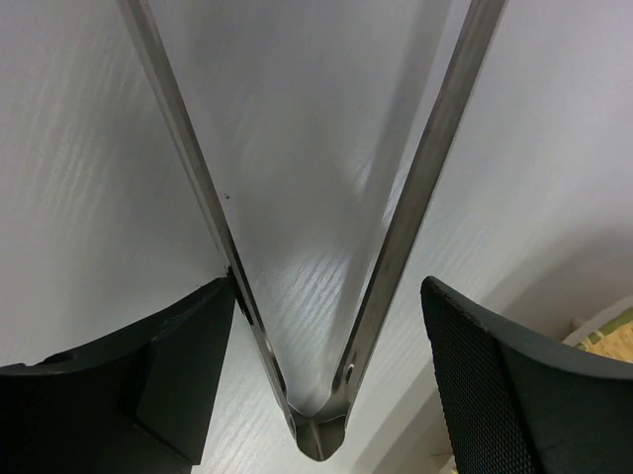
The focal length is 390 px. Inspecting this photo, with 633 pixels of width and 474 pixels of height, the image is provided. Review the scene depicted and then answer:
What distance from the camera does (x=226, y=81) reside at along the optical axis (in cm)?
12.4

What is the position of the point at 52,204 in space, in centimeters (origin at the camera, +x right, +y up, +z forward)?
(-9.0, 1.1, 12.8)

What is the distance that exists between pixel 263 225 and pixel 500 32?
10.9 cm

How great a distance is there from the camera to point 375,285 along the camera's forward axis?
0.541 ft

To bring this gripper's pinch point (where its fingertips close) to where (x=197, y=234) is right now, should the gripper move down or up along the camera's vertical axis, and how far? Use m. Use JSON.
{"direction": "up", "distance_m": 0.020}

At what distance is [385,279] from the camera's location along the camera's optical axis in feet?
0.54

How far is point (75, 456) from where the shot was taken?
0.206 ft

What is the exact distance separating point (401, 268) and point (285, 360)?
0.07 meters

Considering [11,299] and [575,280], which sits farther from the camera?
[575,280]

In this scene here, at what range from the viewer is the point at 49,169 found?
0.405 ft

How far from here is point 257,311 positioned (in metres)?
0.16

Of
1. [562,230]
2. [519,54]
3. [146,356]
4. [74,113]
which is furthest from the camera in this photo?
[562,230]

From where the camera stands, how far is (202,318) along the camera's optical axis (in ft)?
0.38

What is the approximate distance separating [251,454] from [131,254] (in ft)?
0.39

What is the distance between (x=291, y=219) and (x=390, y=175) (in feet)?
0.14

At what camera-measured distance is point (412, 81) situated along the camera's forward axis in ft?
0.45

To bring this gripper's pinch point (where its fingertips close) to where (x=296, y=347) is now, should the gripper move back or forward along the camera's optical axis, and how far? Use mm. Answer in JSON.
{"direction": "forward", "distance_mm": 20}

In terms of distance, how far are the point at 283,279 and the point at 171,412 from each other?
0.07m

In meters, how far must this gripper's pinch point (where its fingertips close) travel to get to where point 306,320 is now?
0.02

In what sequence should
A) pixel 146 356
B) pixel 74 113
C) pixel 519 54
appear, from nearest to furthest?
pixel 146 356, pixel 74 113, pixel 519 54

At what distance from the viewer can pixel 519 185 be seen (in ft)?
0.53

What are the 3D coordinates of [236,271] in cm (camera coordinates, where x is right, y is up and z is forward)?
(-3.3, -1.3, 14.9)

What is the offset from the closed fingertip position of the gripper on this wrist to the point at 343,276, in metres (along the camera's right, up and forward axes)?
(0.008, 0.003, 0.011)

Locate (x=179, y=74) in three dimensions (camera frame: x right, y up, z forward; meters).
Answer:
(-0.045, 0.051, 0.121)

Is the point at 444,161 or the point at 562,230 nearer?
the point at 444,161

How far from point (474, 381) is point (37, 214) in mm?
144

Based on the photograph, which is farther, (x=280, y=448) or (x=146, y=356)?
(x=280, y=448)
